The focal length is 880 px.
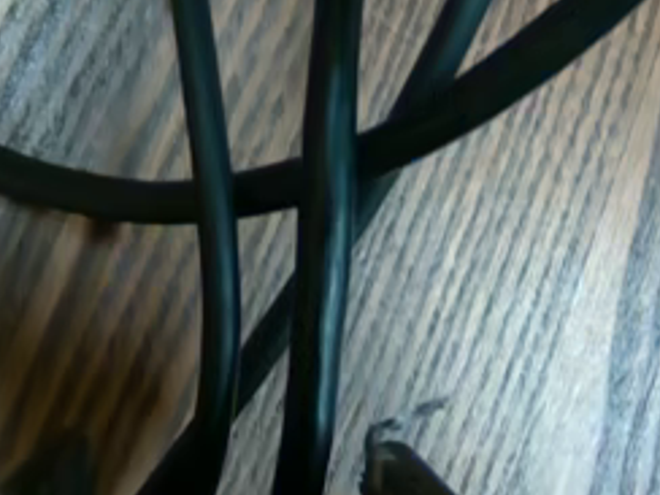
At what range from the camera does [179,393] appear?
123mm

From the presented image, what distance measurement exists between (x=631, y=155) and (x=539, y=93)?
18mm

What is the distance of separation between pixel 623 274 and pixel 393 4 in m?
0.055

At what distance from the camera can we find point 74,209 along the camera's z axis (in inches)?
4.49

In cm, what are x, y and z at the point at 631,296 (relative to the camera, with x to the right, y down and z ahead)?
(4.6, 0.7, 14.1)

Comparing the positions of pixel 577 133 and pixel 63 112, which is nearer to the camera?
pixel 63 112

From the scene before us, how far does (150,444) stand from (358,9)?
0.067m

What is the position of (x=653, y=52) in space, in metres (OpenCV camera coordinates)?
(0.050, -0.030, 0.139)

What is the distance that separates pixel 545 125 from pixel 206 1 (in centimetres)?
5.4

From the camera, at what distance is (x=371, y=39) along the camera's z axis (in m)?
0.126

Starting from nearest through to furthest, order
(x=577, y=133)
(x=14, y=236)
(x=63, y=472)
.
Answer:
(x=63, y=472), (x=14, y=236), (x=577, y=133)

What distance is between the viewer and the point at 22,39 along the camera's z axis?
0.370 ft

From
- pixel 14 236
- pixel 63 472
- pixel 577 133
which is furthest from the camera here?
pixel 577 133

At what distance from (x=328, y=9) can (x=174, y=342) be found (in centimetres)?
5.0

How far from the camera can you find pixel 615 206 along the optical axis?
0.139m

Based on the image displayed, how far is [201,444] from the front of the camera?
0.122 m

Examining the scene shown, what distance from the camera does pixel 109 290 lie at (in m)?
0.119

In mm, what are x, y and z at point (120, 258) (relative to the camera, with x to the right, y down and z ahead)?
(-29, 1, 119)

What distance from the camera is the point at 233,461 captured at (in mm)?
126

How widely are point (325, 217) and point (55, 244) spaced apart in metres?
0.039

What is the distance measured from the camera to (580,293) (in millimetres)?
139

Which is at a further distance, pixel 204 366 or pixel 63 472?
pixel 204 366

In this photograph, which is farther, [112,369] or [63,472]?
[112,369]
